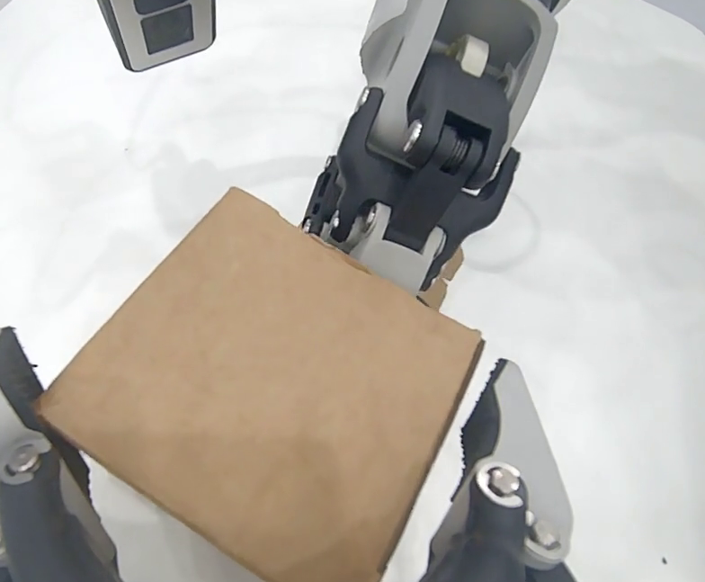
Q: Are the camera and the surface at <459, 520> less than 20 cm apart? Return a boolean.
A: True
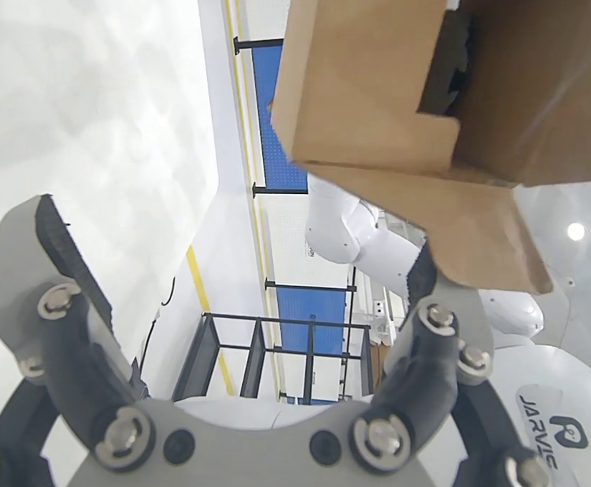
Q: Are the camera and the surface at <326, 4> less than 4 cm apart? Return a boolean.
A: False
